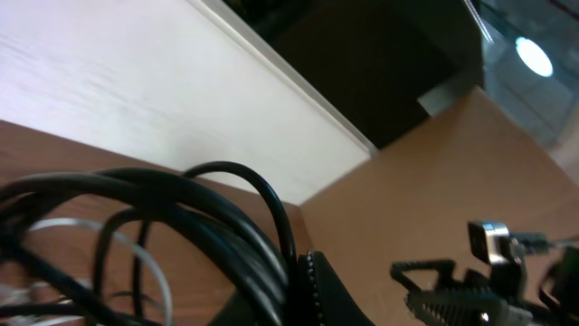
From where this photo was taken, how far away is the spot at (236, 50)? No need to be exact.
Roughly 53 centimetres.
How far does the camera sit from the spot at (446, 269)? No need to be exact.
Roughly 36 centimetres.
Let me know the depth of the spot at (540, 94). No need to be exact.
Roughly 284 centimetres.
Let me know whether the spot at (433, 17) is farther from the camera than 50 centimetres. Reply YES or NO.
YES.
